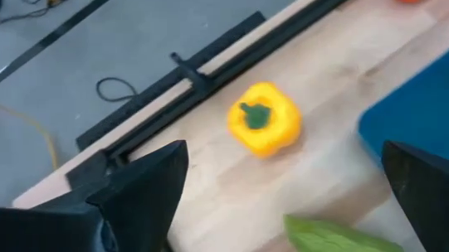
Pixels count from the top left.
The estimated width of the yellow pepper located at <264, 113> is 7 cm.
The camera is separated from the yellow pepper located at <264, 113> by 27 cm.
